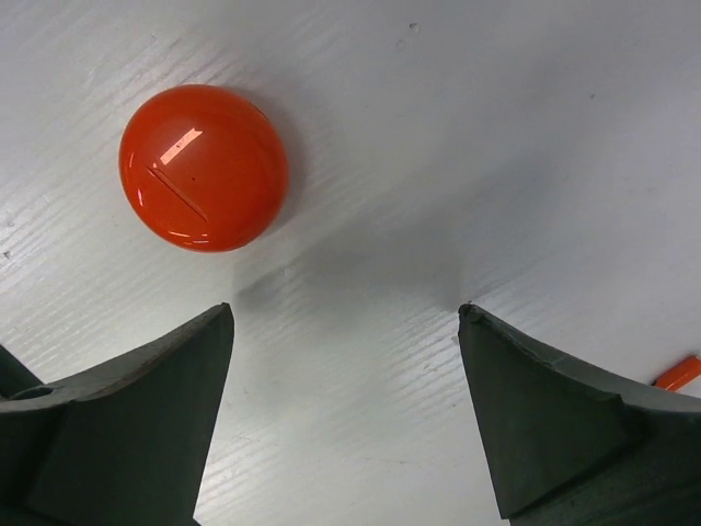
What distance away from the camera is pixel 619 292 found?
0.151 meters

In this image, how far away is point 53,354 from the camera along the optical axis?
16.6cm

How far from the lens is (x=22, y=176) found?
14.0cm

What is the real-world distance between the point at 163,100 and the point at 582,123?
0.123 m

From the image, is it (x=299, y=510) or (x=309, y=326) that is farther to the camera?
(x=299, y=510)

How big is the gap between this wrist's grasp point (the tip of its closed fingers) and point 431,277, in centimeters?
3.3

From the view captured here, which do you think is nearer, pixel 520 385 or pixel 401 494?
pixel 520 385

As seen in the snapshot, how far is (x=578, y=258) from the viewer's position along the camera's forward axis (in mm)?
147

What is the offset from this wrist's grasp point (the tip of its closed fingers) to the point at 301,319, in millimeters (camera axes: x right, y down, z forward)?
(-16, 3, 8)

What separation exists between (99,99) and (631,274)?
0.607 ft

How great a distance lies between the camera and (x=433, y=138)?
13.3 cm

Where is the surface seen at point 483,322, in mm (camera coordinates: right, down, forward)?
(39, 17, 124)

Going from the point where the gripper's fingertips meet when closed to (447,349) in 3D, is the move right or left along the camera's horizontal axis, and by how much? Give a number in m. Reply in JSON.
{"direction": "right", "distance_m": 0.038}

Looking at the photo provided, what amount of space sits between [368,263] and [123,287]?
0.294ft

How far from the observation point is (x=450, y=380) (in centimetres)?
16.7

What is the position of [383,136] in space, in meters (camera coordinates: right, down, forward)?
(0.010, -0.040, 0.133)

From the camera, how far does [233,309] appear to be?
0.157 metres

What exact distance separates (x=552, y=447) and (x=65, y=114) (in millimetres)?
160

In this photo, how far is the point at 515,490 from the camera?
0.100 m

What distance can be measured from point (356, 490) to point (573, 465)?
5.45 inches

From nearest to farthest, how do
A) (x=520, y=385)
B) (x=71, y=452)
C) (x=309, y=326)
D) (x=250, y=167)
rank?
(x=71, y=452)
(x=520, y=385)
(x=250, y=167)
(x=309, y=326)

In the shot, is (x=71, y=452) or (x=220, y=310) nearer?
(x=71, y=452)

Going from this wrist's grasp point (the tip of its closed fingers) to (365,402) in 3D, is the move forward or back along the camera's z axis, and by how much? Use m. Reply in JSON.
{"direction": "forward", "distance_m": 0.022}

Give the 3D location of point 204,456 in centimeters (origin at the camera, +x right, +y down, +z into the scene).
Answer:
(-4.1, 5.4, 12.0)

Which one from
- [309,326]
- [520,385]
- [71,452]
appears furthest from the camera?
[309,326]

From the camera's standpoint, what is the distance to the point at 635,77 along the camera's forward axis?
0.125 m

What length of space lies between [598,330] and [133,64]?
0.181m
